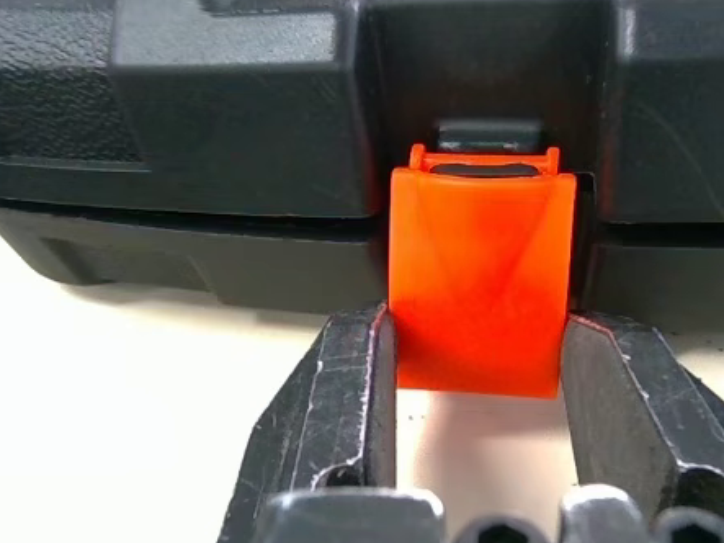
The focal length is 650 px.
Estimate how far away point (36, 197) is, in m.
0.110
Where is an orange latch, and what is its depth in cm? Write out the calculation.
Position in the image: (481, 228)
Opposite edges: (476, 391), (484, 155)
Size in pixels = sqrt((484 - 476)^2 + (391 - 155)^2) = 236 px
Real size: about 3.7 cm
Depth = focal length * real size / size in pixels = 650 * 3.7 / 236 = 10.2 cm
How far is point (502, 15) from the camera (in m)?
0.086
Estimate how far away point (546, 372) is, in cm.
10.3
